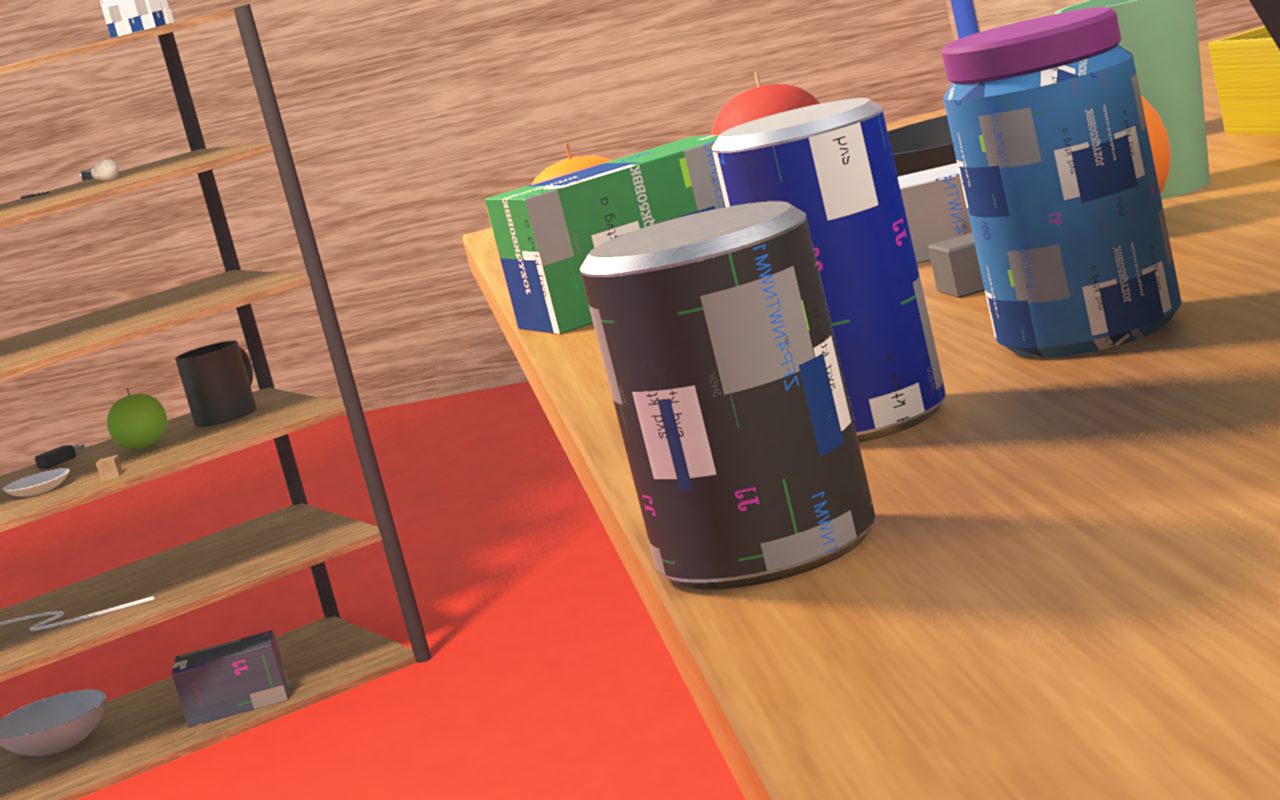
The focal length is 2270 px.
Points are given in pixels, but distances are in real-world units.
measured distance the spot at x=1009, y=113 to the spot at x=511, y=359: 3.543 metres
additional distance the spot at x=1199, y=104 beyond the jar at pixel x=1060, y=184: 0.308 metres
camera range to the spot at x=1140, y=17: 1.165 metres
dist the spot at x=398, y=734 to the jar at pixel x=1060, y=184: 1.783 metres
the can at pixel x=730, y=395 camera distance: 0.695 metres
